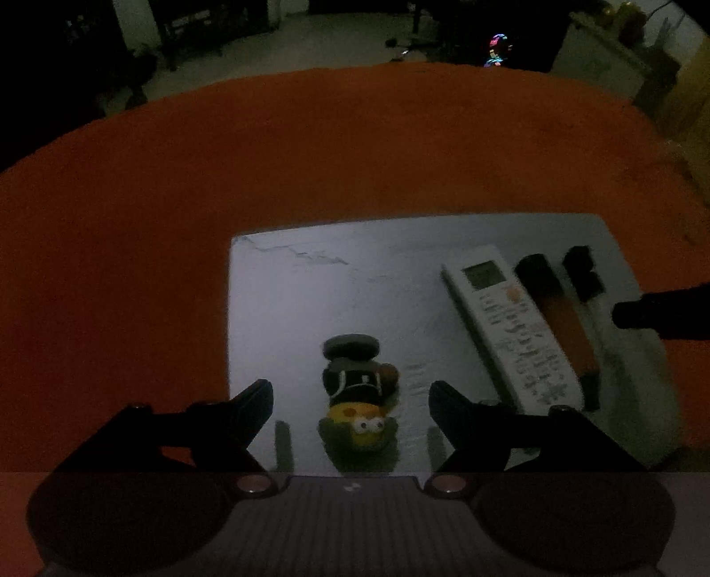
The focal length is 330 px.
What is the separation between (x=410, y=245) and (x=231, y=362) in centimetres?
14.7

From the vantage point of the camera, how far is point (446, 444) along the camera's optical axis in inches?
7.05

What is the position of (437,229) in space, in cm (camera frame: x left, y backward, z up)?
(-6.1, -24.2, 5.7)

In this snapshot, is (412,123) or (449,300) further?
(412,123)

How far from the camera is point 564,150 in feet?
1.20

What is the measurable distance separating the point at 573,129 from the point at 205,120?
559 mm

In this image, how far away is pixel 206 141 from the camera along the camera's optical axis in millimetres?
344

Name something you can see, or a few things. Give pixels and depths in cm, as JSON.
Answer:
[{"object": "pale mat", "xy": [288, 310], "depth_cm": 21.2}, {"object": "amber tube", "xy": [559, 320], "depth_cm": 19.5}, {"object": "black-capped spray bottle", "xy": [583, 278], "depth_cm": 22.0}, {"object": "white remote", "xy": [509, 328], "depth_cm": 19.2}]

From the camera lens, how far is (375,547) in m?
0.04

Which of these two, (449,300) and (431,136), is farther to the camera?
(431,136)

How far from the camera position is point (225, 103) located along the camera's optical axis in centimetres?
38.5

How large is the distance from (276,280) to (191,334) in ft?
0.28

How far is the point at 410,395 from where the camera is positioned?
7.54 inches

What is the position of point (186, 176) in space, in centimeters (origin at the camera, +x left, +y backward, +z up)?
(19.2, -31.5, 14.4)

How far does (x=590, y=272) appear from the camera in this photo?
219mm

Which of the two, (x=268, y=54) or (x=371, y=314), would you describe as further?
(x=268, y=54)

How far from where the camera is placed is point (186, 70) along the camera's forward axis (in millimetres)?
1441

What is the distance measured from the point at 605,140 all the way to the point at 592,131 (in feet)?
0.09
